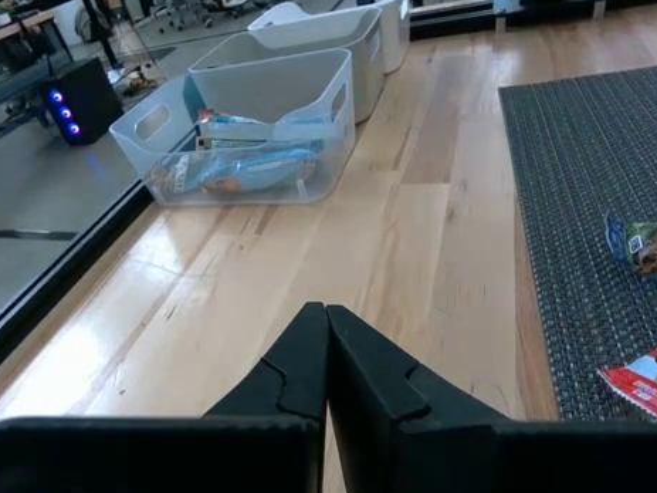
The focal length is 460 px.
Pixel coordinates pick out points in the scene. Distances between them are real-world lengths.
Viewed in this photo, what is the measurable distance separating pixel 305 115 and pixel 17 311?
0.848 ft

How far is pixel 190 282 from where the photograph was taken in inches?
12.75

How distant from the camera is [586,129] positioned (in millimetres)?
368

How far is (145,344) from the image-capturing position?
284 millimetres

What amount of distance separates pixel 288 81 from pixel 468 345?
31.6cm

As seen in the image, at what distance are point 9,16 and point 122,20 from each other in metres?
1.163

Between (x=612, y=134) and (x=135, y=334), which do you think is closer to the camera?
(x=135, y=334)

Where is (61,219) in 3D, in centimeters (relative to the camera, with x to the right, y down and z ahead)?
(-138.8, -14.0, 227.1)

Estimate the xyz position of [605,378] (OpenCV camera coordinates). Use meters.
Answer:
(0.116, 0.056, 0.202)

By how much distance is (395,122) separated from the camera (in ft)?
1.480

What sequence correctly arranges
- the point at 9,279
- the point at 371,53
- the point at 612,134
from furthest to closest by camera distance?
the point at 9,279 → the point at 371,53 → the point at 612,134

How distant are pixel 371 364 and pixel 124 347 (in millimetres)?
257

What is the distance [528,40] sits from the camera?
1.773ft

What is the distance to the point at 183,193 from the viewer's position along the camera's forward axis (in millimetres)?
410

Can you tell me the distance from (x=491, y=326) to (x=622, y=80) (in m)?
0.304

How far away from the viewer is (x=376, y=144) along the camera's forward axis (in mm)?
425

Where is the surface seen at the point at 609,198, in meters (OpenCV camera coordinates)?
(0.175, -0.030, 0.301)

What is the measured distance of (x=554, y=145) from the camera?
0.361 meters

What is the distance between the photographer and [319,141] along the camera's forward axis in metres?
0.348

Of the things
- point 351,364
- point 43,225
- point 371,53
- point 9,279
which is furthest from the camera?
point 43,225

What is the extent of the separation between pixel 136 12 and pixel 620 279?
14.047ft

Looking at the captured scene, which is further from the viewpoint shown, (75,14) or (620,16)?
(75,14)
